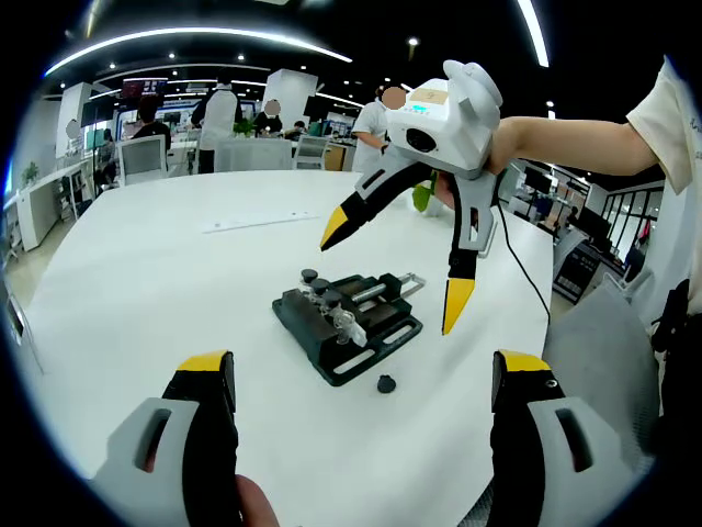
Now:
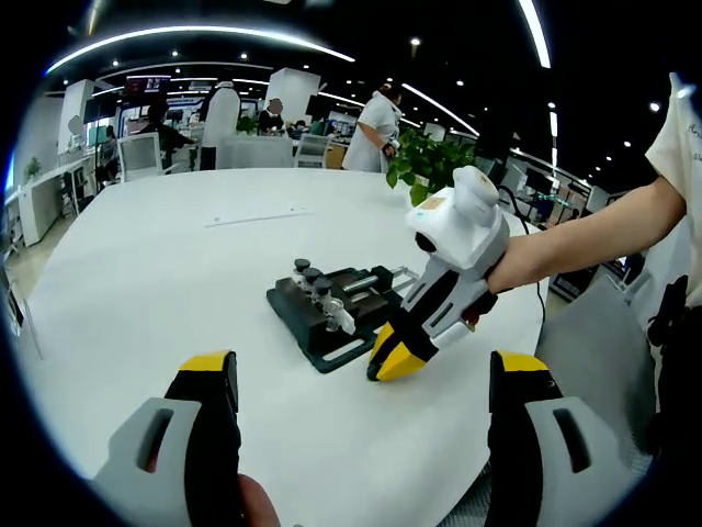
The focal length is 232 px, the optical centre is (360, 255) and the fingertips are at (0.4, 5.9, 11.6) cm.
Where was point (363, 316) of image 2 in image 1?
[373, 327]
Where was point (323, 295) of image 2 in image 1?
[333, 308]
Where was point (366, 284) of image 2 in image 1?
[375, 293]
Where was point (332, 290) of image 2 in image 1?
[342, 302]
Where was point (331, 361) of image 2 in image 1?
[343, 374]
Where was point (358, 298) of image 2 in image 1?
[366, 307]
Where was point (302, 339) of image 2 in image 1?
[311, 352]
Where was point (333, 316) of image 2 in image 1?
[344, 329]
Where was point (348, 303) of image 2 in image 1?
[358, 315]
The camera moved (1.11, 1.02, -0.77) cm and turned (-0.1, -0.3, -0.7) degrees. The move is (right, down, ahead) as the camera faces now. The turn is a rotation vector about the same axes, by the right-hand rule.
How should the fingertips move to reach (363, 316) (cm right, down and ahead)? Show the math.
Match in image 1: (373, 327)
Lens distortion: small
Without the rotation = (373, 327) rotated by (0.1, 0.3, 0.7) degrees = (373, 327)
Parallax in y = 327 - 316 = 11 px
Pixels from centre = 327 - 255 = 72 px
Depth = (focal length * move down - pixels from centre * move ahead) / parallax = (232 * 1.02 - 72 * (-0.77)) / 11 = (236.64 - (-55.44)) / 11 = 292.08 / 11 = 26.6 cm
Right of the camera ≈ 0.4 cm
Down from the camera ≈ 7.2 cm
Offset = (right, down, depth) - fingertips = (0.4, 7.2, 26.6) - (0.4, 5.9, 11.6) = (0.0, 1.3, 15.0) cm
Is that point where the fingertips would close? no
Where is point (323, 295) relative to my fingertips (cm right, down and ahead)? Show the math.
Match in image 1: (333, 308)
Lens distortion: small
Without the rotation = (333, 308) rotated by (0.1, 0.3, 0.7) degrees = (334, 307)
Parallax in y = 307 - 295 = 12 px
Pixels from centre = 307 - 255 = 52 px
Depth = (focal length * move down - pixels from centre * move ahead) / parallax = (232 * 1.02 - 52 * (-0.77)) / 12 = (236.64 - (-40.04)) / 12 = 276.68 / 12 = 23.1 cm
Right of the camera ≈ -3.8 cm
Down from the camera ≈ 4.1 cm
Offset = (right, down, depth) - fingertips = (-3.8, 4.1, 23.1) - (0.4, 5.9, 11.6) = (-4.2, -1.8, 11.5) cm
Is that point where the fingertips would close? no
